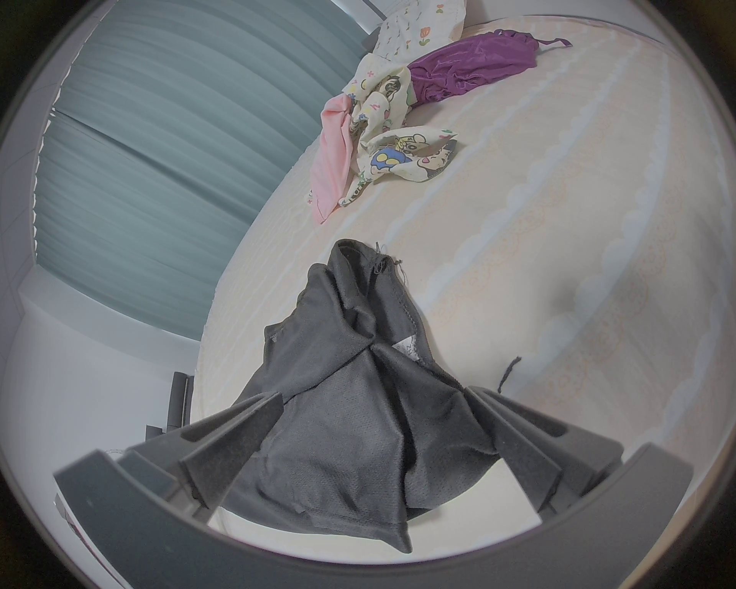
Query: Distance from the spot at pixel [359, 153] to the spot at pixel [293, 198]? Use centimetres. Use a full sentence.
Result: The straight-line distance between the spot at pixel [293, 198] and the spot at pixel [359, 153] is 38.5 centimetres.
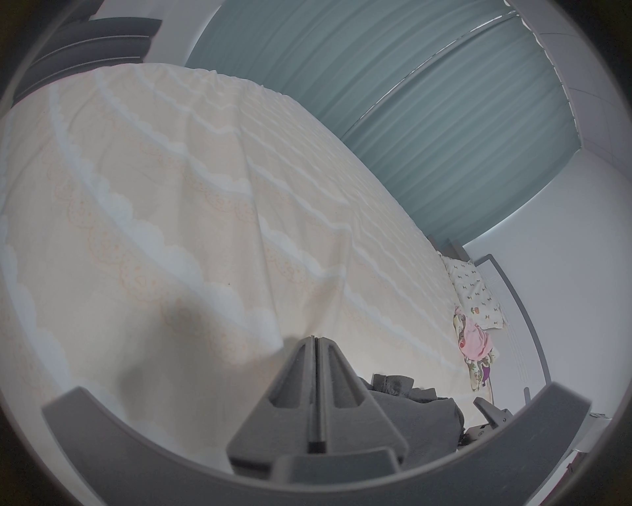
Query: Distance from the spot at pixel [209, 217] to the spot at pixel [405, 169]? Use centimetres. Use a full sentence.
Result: The straight-line distance between the spot at pixel [405, 169] and the spot at pixel [209, 217] is 154.4 centimetres.
